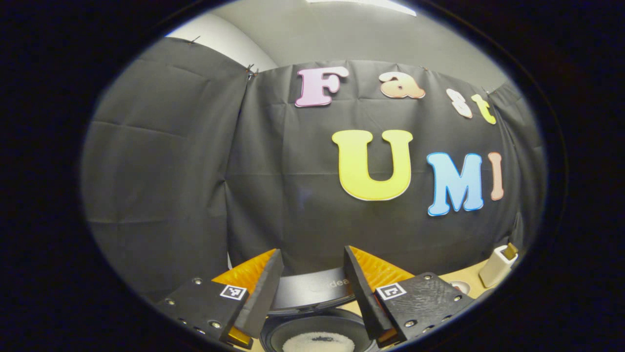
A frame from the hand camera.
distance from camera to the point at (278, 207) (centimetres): 69.8
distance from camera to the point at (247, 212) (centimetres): 72.7
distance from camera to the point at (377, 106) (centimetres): 68.7
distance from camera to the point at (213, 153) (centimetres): 70.0
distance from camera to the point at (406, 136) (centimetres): 61.4
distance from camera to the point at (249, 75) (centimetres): 92.7
